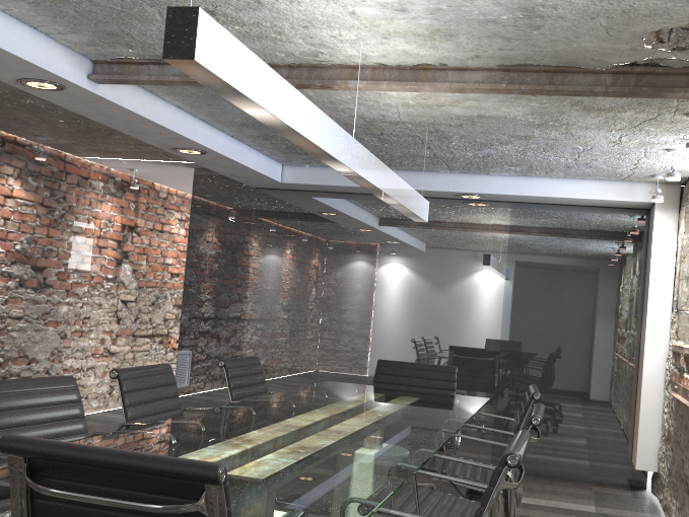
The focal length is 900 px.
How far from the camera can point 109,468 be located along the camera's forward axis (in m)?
1.70

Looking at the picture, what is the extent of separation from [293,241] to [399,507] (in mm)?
4233

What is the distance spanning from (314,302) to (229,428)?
4.17m

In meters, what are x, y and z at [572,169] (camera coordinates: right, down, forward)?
(1.50, -0.58, 5.92)

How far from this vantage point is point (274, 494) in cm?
201

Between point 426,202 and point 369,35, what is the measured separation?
161 cm

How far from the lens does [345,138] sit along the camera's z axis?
10.2 feet

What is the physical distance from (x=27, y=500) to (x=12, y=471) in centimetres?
7

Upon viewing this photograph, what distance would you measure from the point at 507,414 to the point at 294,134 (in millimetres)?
4510

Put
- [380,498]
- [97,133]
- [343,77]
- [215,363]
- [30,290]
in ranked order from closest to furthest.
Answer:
[380,498]
[343,77]
[30,290]
[97,133]
[215,363]

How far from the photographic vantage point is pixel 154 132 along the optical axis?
5060 millimetres

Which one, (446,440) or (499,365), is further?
(499,365)

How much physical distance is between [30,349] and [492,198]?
11.1 feet

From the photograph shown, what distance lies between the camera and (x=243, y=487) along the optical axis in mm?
2060

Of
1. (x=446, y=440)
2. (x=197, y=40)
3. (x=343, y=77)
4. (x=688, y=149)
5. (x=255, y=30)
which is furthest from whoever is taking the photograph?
(x=688, y=149)

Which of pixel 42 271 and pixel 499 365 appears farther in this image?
pixel 499 365

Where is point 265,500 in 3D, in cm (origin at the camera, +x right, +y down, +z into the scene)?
(-17, 53, 195)

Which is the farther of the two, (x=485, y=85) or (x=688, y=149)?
(x=688, y=149)

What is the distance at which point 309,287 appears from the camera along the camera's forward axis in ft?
23.3

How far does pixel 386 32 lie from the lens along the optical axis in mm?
3313

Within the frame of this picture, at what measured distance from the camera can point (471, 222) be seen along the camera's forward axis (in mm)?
6841

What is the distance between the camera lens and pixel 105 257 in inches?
241

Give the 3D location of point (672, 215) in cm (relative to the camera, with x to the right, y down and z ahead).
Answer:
(223, -29, 610)
